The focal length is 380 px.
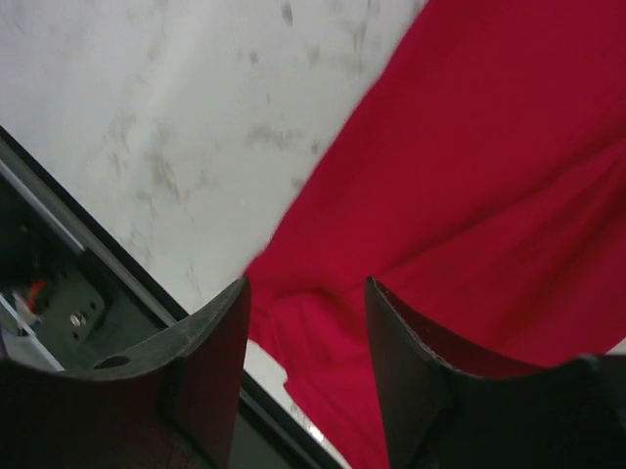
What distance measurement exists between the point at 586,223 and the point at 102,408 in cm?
21.7

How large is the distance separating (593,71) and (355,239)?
145mm

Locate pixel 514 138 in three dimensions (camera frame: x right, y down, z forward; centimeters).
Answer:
(10.4, -5.0, 19.5)

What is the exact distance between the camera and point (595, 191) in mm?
185

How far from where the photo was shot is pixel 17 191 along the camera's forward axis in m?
0.337

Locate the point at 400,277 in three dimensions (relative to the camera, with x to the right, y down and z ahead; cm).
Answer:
(5.4, 2.5, 23.0)

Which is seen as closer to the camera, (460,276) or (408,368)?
(408,368)

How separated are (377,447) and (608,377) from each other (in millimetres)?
254

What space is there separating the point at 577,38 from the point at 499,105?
42mm

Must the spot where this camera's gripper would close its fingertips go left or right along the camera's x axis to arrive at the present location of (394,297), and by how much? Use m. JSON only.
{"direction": "right", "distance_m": 0.029}

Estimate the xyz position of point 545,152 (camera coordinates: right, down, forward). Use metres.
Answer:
(0.118, -0.042, 0.191)

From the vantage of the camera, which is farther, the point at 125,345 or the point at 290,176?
the point at 125,345

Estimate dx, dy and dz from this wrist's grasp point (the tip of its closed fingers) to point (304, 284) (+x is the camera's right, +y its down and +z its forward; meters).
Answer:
(-0.002, 0.012, 0.106)

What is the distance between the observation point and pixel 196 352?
0.082 m

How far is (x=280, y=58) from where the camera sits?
23.8 cm

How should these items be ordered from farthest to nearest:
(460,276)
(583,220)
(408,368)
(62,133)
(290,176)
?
(62,133) > (290,176) > (460,276) > (583,220) > (408,368)

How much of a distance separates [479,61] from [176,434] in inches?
8.29

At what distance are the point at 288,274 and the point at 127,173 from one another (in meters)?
0.153

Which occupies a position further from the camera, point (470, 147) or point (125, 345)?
point (125, 345)

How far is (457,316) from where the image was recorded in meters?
0.220

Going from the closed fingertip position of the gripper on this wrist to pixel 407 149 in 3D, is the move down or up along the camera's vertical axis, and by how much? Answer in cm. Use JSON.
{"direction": "up", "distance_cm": 7.0}

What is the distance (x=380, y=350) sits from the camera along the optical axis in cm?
11.4

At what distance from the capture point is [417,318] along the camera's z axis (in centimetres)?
10.2

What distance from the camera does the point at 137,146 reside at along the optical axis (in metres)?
0.289

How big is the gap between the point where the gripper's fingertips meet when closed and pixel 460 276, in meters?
0.110

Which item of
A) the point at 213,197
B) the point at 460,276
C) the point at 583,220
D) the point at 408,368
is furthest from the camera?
the point at 213,197

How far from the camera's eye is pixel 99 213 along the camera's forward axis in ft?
1.033
